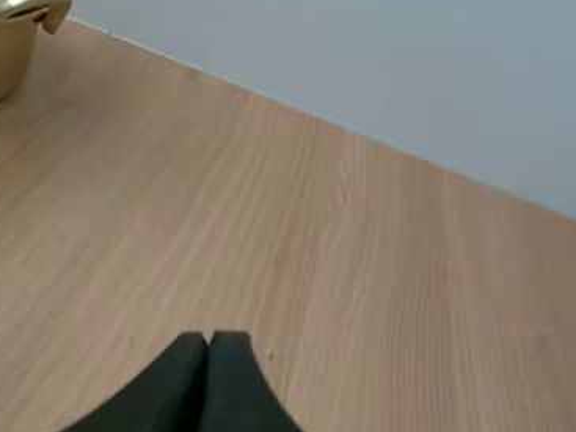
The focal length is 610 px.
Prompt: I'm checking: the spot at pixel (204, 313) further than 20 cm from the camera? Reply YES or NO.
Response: YES

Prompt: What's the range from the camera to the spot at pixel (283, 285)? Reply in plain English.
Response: From where the picture was taken, the spot at pixel (283, 285) is about 32.5 cm away.

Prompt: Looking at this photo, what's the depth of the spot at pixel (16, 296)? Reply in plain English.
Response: The spot at pixel (16, 296) sits 26.4 cm from the camera.

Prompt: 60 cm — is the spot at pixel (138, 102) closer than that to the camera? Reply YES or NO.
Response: YES

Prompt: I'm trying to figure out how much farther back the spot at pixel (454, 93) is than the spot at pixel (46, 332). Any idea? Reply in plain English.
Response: Subtracting the depth of the spot at pixel (46, 332) from that of the spot at pixel (454, 93) gives 20.0 cm.

